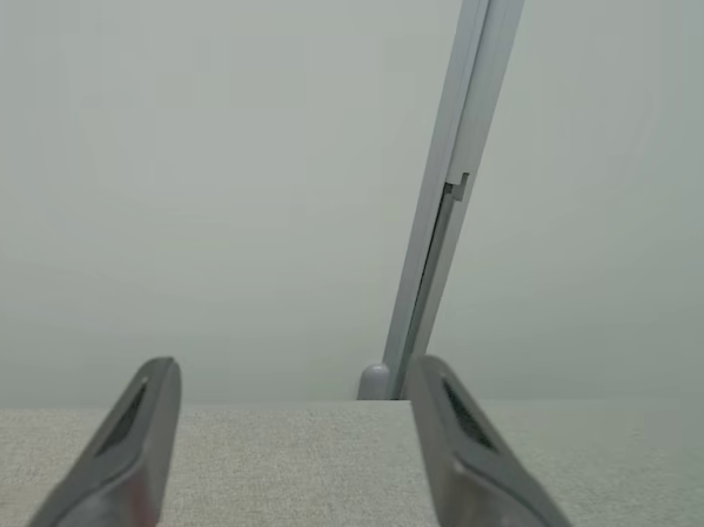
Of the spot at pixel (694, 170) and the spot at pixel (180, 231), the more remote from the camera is the spot at pixel (694, 170).
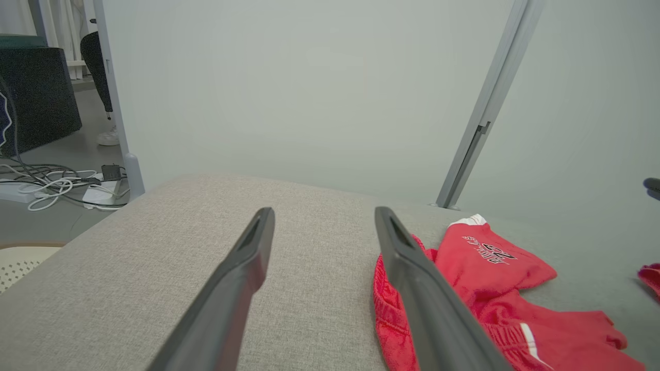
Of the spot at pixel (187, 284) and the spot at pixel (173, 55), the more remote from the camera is the spot at pixel (173, 55).
